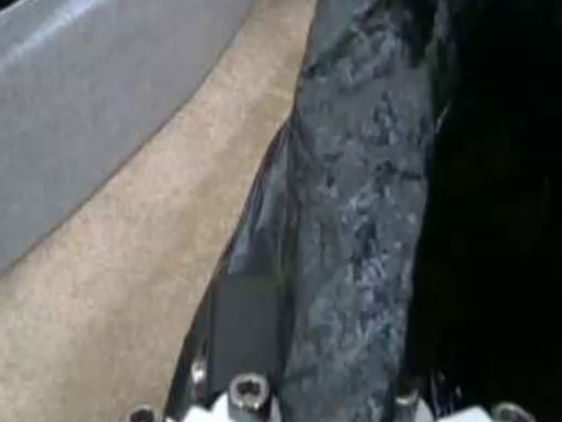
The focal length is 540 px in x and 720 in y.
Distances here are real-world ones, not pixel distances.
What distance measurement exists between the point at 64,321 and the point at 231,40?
413mm

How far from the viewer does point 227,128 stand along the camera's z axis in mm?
700

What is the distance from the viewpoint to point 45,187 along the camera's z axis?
538mm

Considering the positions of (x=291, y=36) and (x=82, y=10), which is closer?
(x=82, y=10)

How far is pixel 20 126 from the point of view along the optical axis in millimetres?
485

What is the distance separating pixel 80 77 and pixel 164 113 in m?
0.155

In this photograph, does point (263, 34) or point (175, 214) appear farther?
point (263, 34)

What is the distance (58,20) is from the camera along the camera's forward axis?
49.2 cm

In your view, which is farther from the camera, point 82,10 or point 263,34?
point 263,34

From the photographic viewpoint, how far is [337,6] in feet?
0.397

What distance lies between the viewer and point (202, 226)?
606mm

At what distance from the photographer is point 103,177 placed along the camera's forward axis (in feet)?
2.002

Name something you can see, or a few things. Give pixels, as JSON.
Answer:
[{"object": "folded black bag", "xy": [348, 309]}]

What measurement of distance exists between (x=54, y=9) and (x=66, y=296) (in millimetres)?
210

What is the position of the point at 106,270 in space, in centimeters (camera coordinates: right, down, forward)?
(-18.5, 4.7, 55.3)

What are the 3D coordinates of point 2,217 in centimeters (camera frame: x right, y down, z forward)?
(-27.2, 0.4, 50.3)

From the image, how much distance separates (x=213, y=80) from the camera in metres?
0.748

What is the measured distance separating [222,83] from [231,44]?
0.073 metres
